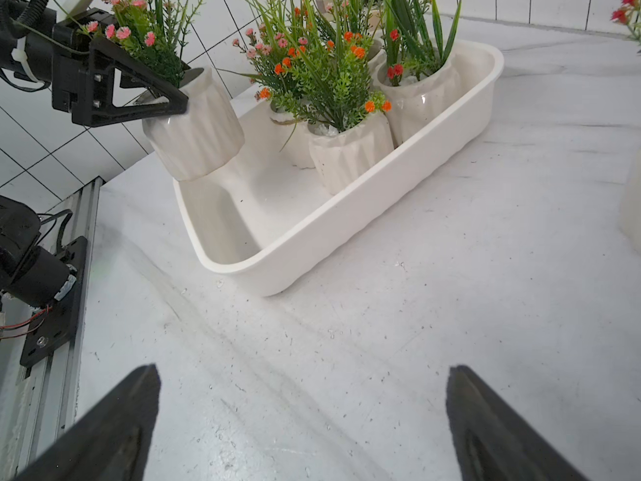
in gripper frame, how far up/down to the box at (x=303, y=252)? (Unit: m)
The up/down move of the end effector in its own frame that lines it up with the box at (x=303, y=252) is 0.086 m down.
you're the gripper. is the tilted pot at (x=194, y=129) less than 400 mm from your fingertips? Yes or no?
Yes
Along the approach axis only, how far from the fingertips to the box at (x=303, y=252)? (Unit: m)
Moving straight along its axis, the tool tip reaches the level of the box at (x=303, y=252) after 0.178 m.
